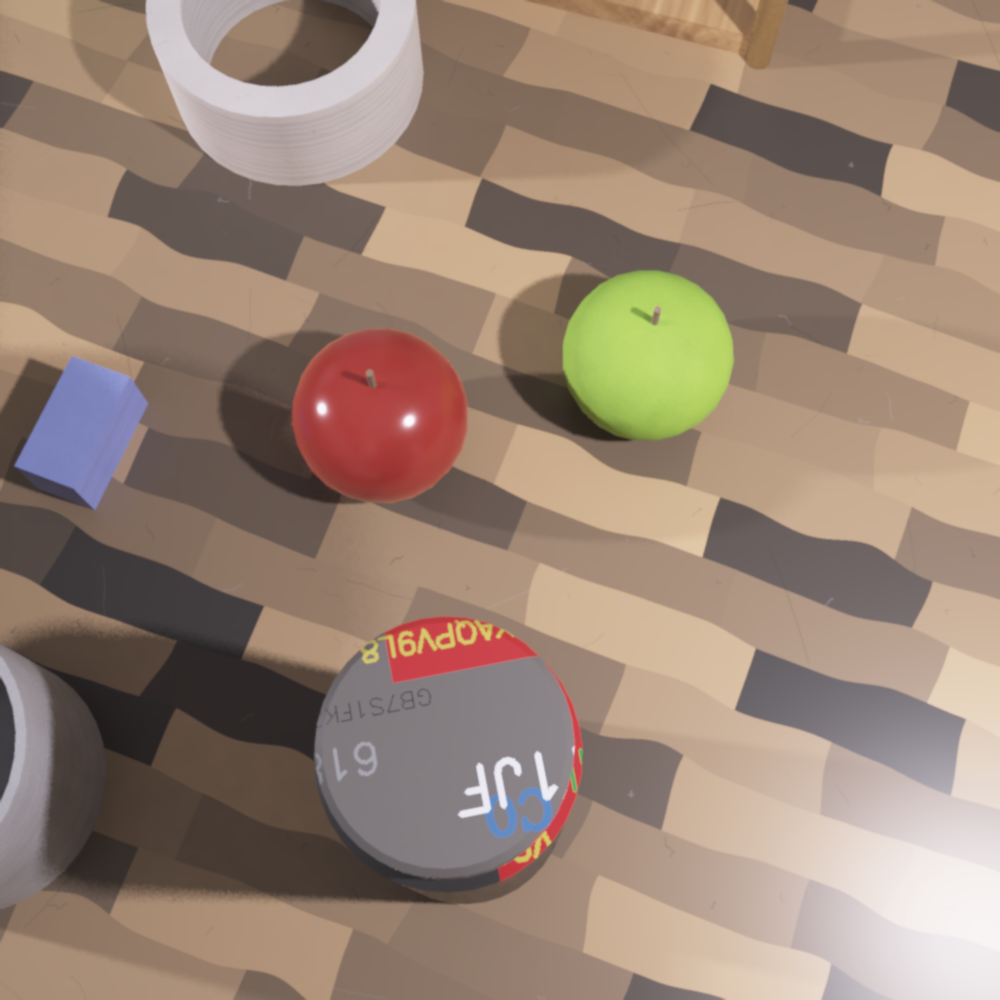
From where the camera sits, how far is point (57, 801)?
429 mm

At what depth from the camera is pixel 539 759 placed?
32.4 cm

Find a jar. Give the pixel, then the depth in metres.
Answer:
(448,758), 0.325 metres

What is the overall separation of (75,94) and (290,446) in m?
0.181

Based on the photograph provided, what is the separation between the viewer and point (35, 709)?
41.3cm

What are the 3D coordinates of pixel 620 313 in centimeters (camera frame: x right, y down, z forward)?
(4.1, -6.4, 46.8)

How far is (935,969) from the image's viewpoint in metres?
0.454

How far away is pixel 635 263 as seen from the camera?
534mm

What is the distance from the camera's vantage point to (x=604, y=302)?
47.3 centimetres

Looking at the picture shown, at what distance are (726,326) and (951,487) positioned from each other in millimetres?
107

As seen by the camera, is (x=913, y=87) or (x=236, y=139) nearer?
(x=236, y=139)

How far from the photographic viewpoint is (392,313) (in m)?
0.529

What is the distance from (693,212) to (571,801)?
0.282 metres

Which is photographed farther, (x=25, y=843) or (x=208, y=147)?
(x=208, y=147)

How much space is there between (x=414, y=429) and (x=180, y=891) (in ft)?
0.577

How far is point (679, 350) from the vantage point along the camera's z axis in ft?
1.520

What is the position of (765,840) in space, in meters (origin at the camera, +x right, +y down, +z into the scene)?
(0.091, 0.116, 0.467)

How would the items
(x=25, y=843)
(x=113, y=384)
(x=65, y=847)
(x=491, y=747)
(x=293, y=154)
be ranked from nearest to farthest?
(x=491, y=747), (x=25, y=843), (x=65, y=847), (x=113, y=384), (x=293, y=154)
